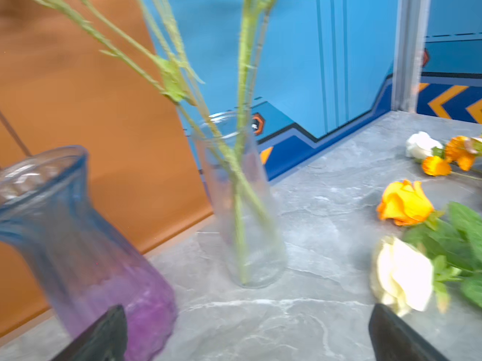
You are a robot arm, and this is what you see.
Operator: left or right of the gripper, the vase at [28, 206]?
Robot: left
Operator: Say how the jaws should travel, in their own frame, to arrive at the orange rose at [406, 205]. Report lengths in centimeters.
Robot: 21.1 centimeters to the right; 9.0 centimeters down; 21.2 centimeters forward
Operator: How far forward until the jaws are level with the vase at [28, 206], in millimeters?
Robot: approximately 85 millimeters
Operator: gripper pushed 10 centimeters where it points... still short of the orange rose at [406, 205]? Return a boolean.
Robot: true
